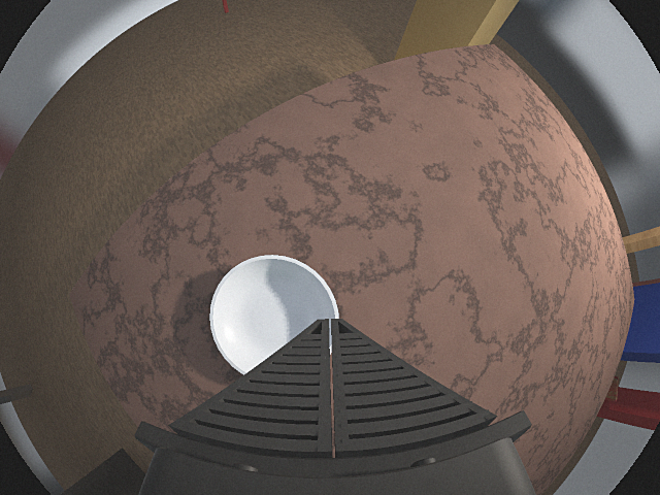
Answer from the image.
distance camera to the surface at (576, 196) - 27.8 centimeters.
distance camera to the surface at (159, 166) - 97.8 centimeters.
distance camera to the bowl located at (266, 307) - 19.3 centimeters.
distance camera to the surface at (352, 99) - 24.8 centimeters.
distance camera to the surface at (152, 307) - 18.4 centimeters.
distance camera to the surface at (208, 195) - 21.0 centimeters.
